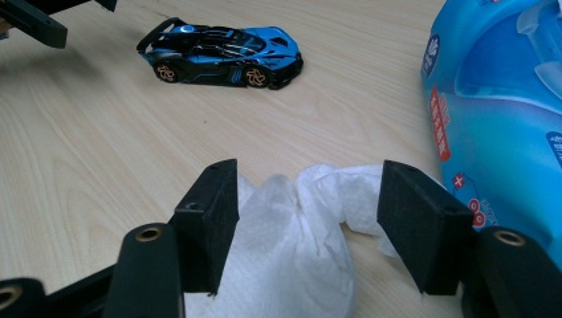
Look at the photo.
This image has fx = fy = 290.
### How long would the car be if I held it up to a ruler? A rough figure will do.
153 mm

### distance camera the wipe
A rough figure will do.
153 mm

### Find the depth of the car. A rough figure will do.
254 mm

### What's the depth of the pack in this frame? A rough figure will do.
124 mm

### How far would I have to move to get from the pack at (497, 113) to the car at (222, 56) in a straight line? A rough figure will do.
208 mm

